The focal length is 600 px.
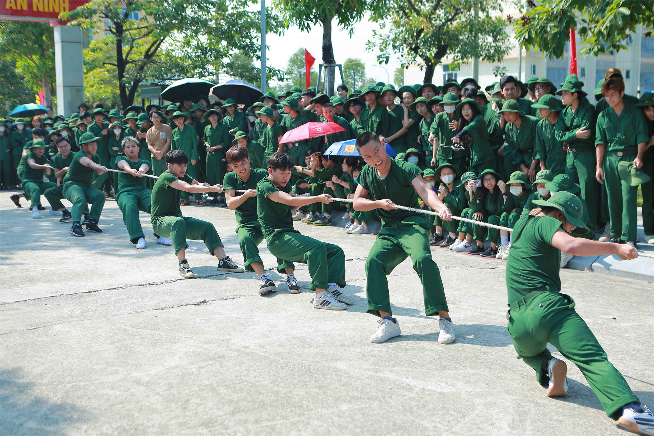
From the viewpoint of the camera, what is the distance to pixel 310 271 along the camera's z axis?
570 centimetres

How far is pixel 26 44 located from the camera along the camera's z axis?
30688 millimetres

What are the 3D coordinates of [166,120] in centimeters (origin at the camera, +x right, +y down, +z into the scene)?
(-394, -240, 1484)

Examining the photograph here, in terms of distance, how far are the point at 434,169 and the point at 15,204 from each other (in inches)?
378

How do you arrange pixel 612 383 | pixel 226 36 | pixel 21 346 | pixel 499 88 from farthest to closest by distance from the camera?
pixel 226 36 → pixel 499 88 → pixel 21 346 → pixel 612 383

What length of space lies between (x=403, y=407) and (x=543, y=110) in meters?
5.70

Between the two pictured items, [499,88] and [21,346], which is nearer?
[21,346]

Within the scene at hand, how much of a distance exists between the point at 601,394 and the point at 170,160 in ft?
19.1

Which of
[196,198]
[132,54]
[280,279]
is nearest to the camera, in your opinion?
[280,279]

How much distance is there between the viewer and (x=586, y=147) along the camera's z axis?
796 cm

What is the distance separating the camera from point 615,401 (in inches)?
124

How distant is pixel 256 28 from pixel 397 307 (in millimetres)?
16783

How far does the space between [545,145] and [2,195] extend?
1417 cm

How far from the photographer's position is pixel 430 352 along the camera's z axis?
4.41 metres

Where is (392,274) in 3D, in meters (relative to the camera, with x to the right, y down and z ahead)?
(0.75, 0.65, 6.96)

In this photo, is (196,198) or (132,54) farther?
(132,54)

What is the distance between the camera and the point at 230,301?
19.1 feet

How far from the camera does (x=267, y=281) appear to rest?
6137 mm

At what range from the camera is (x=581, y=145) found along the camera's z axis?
7.95 m

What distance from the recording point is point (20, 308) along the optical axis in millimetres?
5605

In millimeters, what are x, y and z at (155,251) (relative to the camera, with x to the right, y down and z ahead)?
(-2385, 471, 8414)

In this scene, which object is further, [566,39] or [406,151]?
[406,151]

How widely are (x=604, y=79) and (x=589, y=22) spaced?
1097 millimetres
